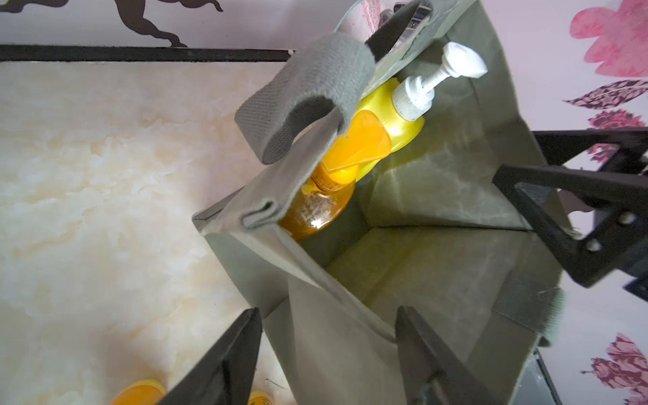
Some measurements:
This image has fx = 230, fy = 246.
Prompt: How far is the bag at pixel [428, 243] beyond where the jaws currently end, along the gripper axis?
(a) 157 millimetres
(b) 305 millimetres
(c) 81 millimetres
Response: a

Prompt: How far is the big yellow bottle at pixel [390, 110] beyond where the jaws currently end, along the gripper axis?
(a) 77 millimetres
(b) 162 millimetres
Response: b

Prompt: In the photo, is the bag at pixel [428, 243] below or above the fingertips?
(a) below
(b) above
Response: b

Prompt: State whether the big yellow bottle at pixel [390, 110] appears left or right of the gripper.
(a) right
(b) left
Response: a

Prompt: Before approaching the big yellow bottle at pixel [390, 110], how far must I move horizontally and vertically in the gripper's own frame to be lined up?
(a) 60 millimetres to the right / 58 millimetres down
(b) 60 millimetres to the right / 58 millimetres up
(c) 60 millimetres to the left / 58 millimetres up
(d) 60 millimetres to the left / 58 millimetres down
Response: b

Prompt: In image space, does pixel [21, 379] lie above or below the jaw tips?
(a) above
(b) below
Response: b

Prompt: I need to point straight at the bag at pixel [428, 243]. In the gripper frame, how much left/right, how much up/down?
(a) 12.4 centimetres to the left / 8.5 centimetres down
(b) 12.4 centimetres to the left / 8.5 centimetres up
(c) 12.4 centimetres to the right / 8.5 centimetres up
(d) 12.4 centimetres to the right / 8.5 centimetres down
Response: d

